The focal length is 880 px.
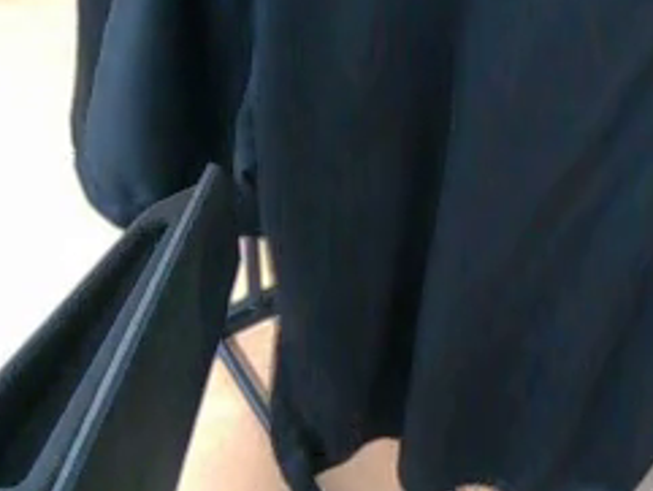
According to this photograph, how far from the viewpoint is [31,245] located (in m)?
1.415

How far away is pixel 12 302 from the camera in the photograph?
1349 millimetres

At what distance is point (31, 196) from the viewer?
4.849 feet

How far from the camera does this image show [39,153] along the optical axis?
5.052 feet

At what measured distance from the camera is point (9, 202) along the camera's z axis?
146.7cm
